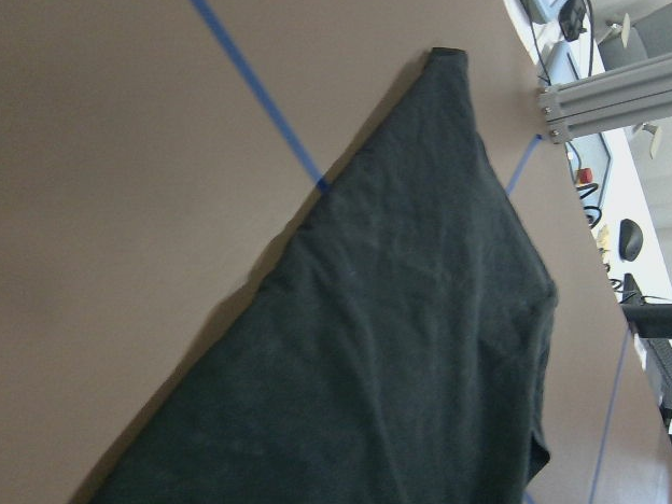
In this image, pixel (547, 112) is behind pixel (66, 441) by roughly 37 cm.
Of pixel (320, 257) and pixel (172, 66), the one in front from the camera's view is pixel (172, 66).
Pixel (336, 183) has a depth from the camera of 31 cm.
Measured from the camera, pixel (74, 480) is 20 cm away.
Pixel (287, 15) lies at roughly 30 cm from the camera.
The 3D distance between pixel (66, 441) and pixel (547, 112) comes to 56 cm.
